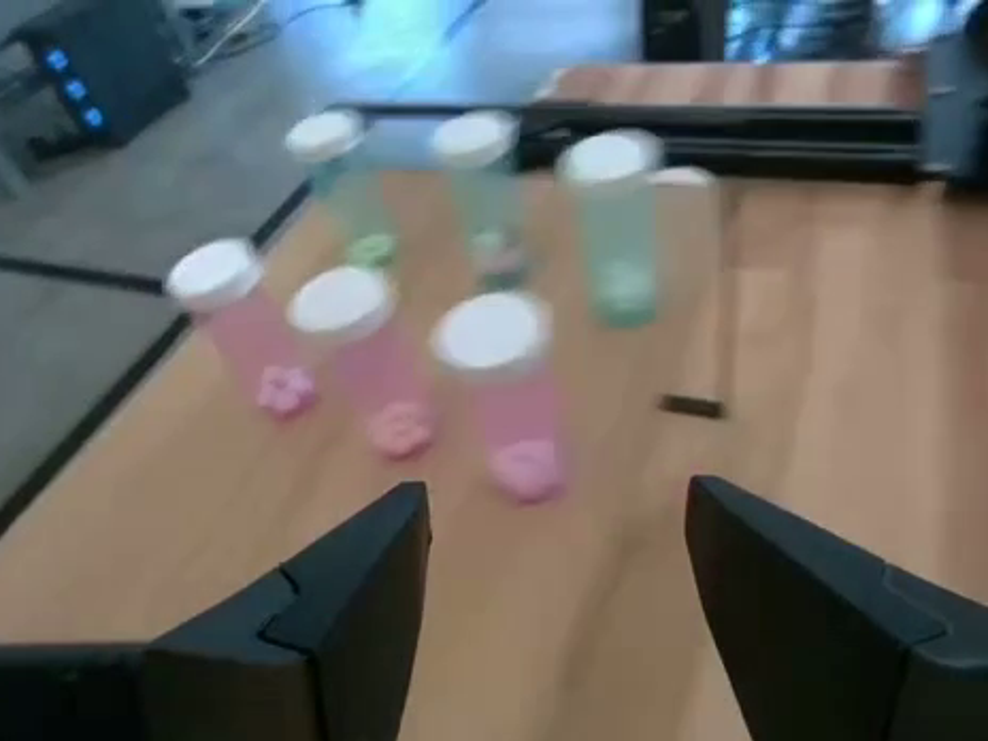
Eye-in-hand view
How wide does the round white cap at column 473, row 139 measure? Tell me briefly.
The real width of the round white cap at column 473, row 139 is roughly 2.8 cm.
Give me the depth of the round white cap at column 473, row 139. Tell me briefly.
The round white cap at column 473, row 139 is at a depth of 23.3 cm.
